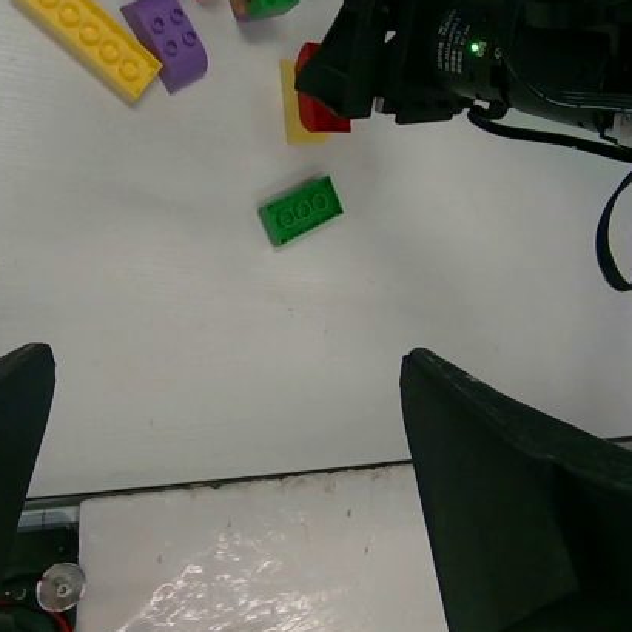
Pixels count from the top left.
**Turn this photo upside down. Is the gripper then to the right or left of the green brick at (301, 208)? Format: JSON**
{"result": "right"}

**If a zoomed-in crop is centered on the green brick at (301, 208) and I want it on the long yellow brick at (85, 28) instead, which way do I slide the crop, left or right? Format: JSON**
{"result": "left"}

